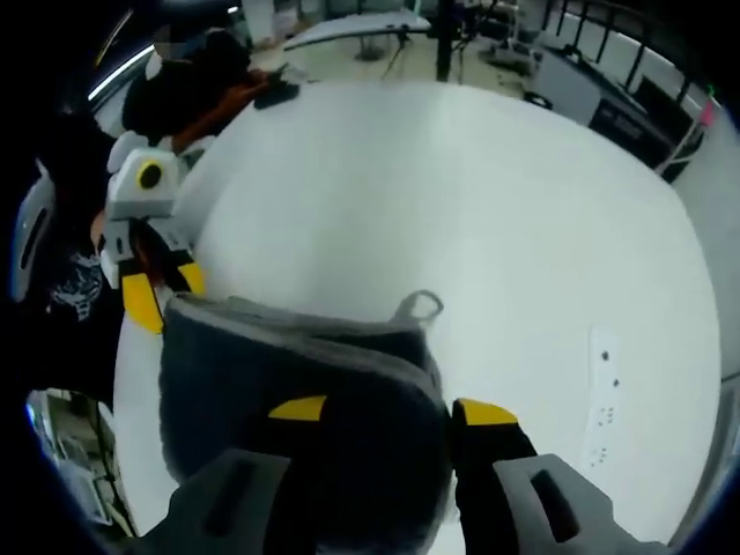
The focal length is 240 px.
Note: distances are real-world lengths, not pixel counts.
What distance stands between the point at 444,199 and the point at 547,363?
179 millimetres

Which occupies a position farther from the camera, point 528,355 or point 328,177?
point 328,177

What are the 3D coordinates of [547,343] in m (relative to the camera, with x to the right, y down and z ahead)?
(0.137, 0.047, 0.172)

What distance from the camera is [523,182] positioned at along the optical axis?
236mm

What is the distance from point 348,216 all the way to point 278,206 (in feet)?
0.27

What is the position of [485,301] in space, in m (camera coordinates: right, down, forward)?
(0.080, 0.010, 0.188)

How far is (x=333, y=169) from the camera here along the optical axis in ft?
0.81

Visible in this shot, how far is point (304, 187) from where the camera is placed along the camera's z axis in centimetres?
23.9

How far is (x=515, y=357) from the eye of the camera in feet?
0.56

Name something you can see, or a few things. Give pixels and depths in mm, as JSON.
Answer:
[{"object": "round white table", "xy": [463, 220], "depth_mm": 216}]

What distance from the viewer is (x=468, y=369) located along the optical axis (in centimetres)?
16.9

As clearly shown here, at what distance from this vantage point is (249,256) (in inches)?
8.36

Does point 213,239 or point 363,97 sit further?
point 363,97

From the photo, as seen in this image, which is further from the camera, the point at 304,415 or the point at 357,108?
the point at 357,108

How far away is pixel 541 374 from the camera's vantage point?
0.535 feet

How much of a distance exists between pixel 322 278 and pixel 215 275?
12.0cm

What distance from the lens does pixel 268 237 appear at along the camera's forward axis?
0.22m

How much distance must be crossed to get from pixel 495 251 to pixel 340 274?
137 millimetres
